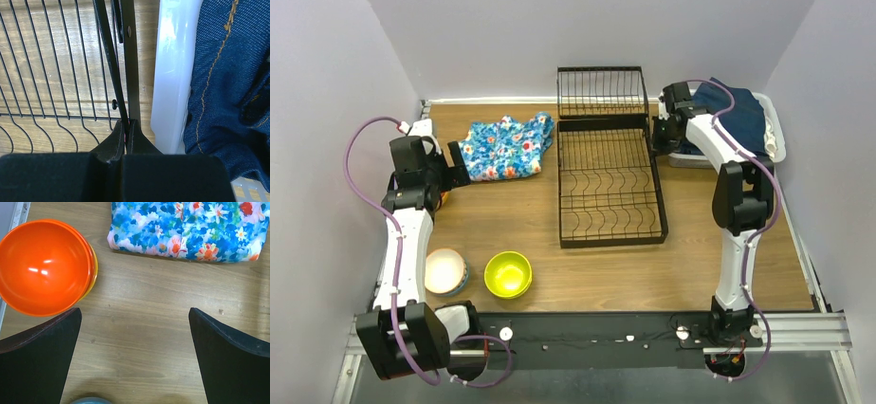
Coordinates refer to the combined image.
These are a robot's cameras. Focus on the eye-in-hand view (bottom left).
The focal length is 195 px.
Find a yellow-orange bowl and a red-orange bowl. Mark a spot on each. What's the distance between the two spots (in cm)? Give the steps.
Yellow-orange bowl: at (95, 268), depth ≈ 26.5 cm
Red-orange bowl: at (42, 266), depth ≈ 24.6 cm
Gap across the image ≈ 6.4 cm
Depth gap = 26.5 - 24.6 = 1.9 cm
Distance = sqrt(gap across the image^2 + depth gap^2) = sqrt(6.4^2 + 1.9^2) = 6.7 cm
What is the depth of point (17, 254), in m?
0.23
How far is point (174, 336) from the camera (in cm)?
33.8
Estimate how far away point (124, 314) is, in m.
0.33
